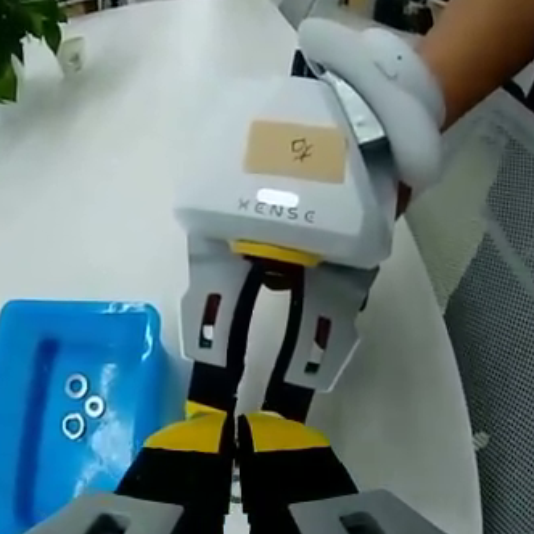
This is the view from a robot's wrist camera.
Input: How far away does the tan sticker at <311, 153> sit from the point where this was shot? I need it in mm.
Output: It's roughly 77 mm from the lens.
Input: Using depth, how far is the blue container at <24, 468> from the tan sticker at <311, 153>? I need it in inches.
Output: ~10.2 in
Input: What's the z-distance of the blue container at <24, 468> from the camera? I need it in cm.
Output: I'd estimate 17.4 cm.
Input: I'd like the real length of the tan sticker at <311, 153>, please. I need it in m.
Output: Somewhere around 0.024 m.
